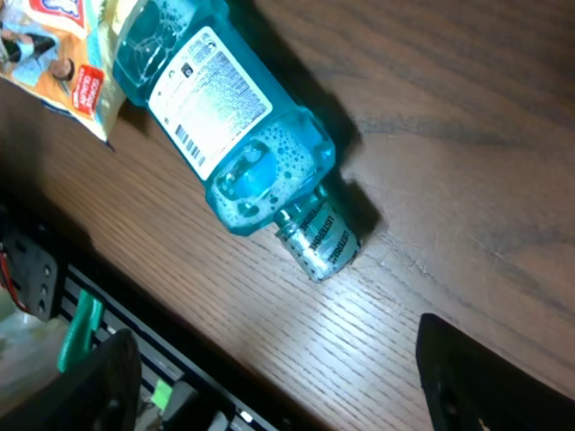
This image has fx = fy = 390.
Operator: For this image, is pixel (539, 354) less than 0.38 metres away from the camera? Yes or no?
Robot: Yes.
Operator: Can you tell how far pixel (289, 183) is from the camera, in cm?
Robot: Pixel (289, 183) sits about 18.2 centimetres away.
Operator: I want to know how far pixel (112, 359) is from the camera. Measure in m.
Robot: Looks like 0.082 metres.
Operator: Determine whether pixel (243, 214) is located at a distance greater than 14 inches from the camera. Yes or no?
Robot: No.
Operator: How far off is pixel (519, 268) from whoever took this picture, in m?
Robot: It's about 0.184 metres away.
